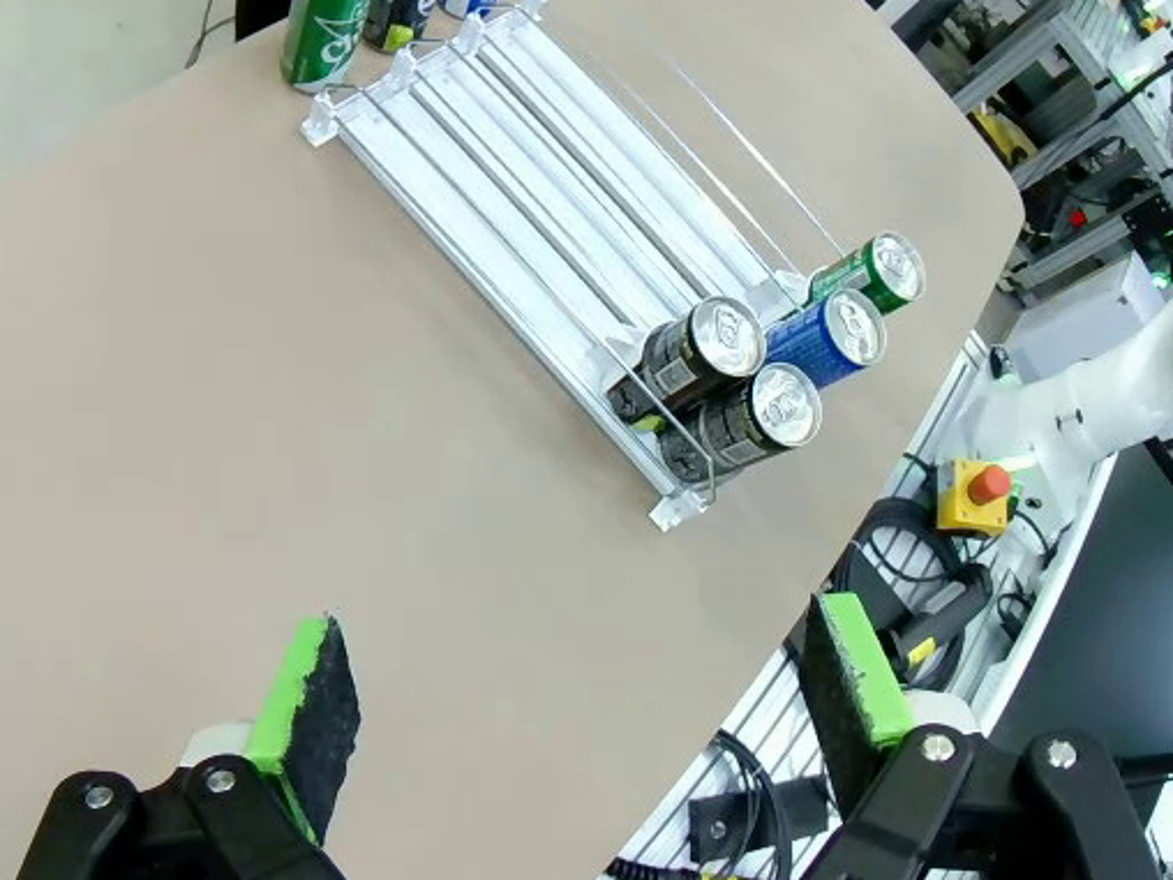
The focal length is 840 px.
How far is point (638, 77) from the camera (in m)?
0.693
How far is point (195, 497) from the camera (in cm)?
46.4
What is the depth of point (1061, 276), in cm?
219.6
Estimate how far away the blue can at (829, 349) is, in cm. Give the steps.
True size ≈ 5.0 cm
Endpoints: (808, 307), (844, 377)
Size in pixels = √((844 - 808)² + (377 - 307)²) = 79 px
Depth = focal length × true size / size in pixels = 840 × 5.0 / 79 = 53.2 cm
